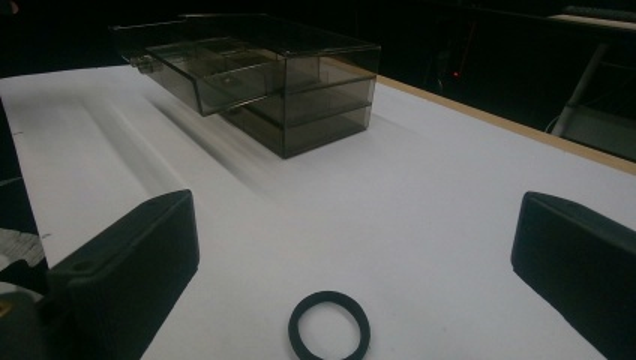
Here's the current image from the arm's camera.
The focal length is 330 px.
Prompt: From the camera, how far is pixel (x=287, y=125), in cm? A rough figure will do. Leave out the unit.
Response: 32

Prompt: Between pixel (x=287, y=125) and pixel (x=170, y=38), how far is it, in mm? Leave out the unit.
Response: 224

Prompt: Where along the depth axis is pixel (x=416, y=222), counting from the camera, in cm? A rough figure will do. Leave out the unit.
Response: 28

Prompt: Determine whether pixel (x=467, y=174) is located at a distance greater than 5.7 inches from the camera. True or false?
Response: true

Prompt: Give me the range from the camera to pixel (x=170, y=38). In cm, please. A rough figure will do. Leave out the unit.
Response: 42

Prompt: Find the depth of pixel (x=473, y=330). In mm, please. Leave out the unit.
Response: 197

